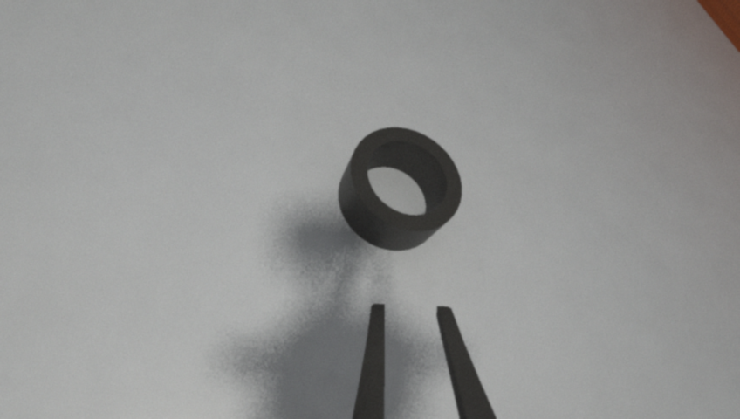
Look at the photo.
[request] For the TCP to reach the spot at pixel <380, 87>, what translation is needed in the TCP frame, in cm? Just the number. Count left and down and forward as positive.
[reply] (1.6, -7.7, 37.3)
[request] gripper pushed 53 cm where it points... still short of the roll of tape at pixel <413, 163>? (Y/N)
[reply] N
[request] What's the gripper-frame vertical offset between the gripper's line and the roll of tape, in cm? Just the number. Count down as positive.
[reply] -0.2
